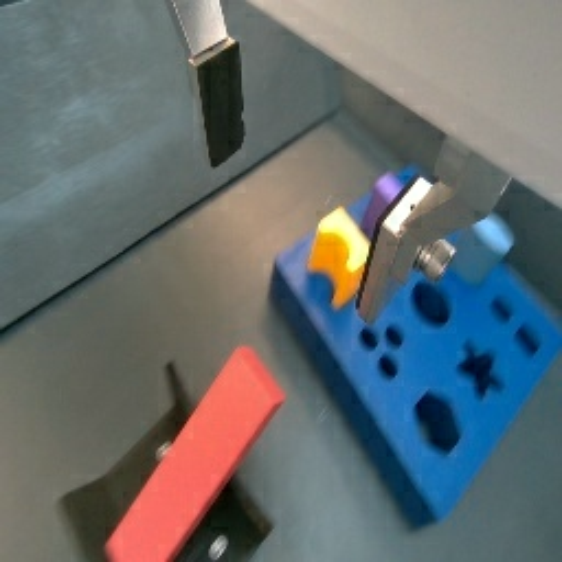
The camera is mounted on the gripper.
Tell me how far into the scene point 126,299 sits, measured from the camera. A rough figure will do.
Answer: I'd estimate 14 inches.
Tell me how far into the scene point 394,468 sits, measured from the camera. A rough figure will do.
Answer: I'd estimate 12 inches.
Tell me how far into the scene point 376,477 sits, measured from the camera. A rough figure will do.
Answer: I'd estimate 13 inches.
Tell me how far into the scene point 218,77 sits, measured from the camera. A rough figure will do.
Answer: I'd estimate 5 inches.
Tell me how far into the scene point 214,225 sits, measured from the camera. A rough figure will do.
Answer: I'd estimate 17 inches.
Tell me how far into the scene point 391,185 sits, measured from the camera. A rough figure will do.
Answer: I'd estimate 14 inches.
